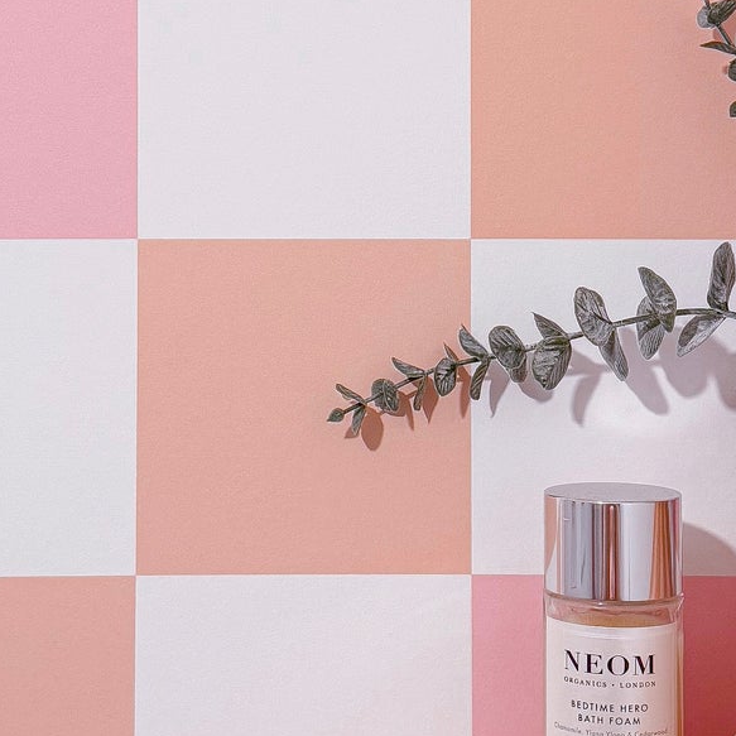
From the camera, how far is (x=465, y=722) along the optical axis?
0.79 m

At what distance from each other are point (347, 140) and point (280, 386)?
0.46ft

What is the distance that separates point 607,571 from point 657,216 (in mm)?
220

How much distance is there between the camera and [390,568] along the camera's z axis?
31.2 inches

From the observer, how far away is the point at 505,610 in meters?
0.79

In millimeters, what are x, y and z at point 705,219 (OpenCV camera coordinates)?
(184, -81, 785)

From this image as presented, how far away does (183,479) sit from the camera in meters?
0.80

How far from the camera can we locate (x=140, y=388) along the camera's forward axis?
800mm

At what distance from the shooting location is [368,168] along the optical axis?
2.61 ft

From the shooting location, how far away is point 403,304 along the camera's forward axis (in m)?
0.79

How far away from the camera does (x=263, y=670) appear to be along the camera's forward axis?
797mm

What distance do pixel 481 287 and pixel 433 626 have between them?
0.19 metres

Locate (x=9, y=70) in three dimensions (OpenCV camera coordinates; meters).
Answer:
(-0.19, -0.16, 0.81)

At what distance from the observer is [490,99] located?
79 cm

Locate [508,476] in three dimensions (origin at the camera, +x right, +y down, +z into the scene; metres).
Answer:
(0.08, 0.06, 0.79)

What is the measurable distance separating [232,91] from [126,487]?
0.22 metres

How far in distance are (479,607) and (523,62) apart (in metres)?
0.30

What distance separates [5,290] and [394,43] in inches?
9.9
